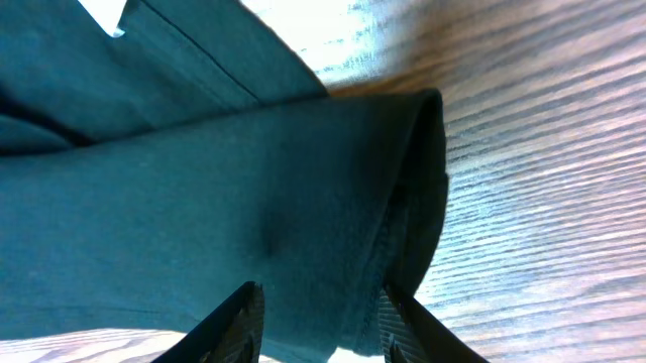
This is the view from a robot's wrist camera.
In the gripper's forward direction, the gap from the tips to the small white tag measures 37 millimeters.
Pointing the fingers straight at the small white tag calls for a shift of 65 millimeters left and 76 millimeters up.
